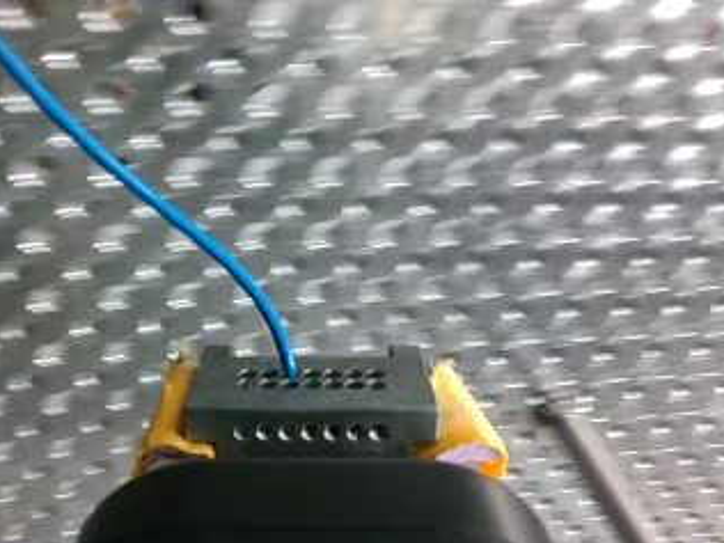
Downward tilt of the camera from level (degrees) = 56
